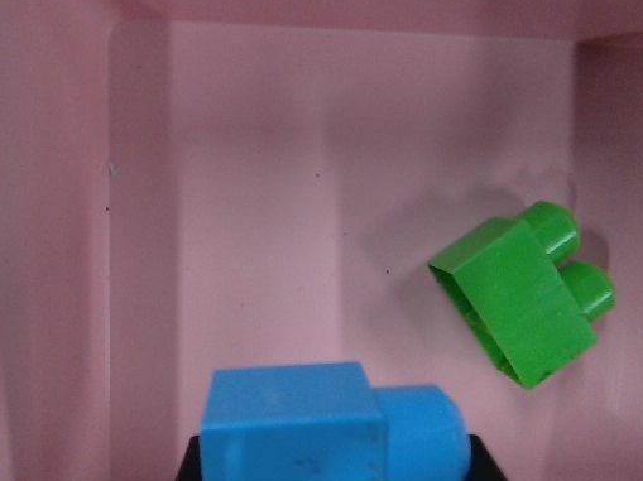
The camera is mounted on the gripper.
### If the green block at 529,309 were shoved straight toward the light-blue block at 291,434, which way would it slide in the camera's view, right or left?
left

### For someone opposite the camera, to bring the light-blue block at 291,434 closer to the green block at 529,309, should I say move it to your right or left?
left

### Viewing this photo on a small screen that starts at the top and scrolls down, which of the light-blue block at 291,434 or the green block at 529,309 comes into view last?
the light-blue block

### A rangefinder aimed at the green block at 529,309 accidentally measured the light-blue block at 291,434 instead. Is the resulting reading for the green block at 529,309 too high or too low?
too low

